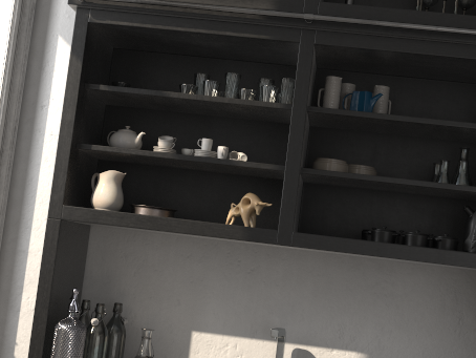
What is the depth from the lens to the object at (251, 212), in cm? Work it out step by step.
Edge pixels: (253, 193), (227, 225)
True size parallel to the image plane ≈ 14.4 cm
Size in the image = √((253 − 227)² + (225 − 193)²) = 41 px
Focal length ≈ 930 px
Distance = focal length × true size / size in the image = 930 × 14.4 / 41 = 326.6 cm
